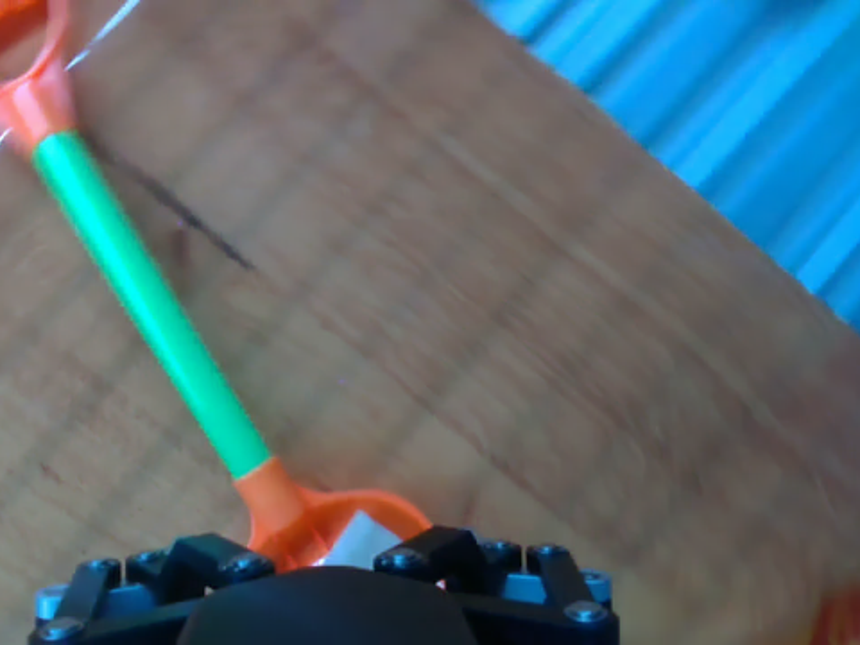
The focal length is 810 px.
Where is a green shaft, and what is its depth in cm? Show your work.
Pixel: (65, 163)
Edges: (49, 139), (255, 466)
Apparent size = √((255 − 49)² + (466 − 139)²) = 386 px
True size ≈ 16.9 cm
Distance from the camera = focal length × true size / apparent size = 810 × 16.9 / 386 = 35.5 cm
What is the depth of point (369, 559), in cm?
35.2
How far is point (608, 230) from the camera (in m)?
0.388
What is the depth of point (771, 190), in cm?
39.7
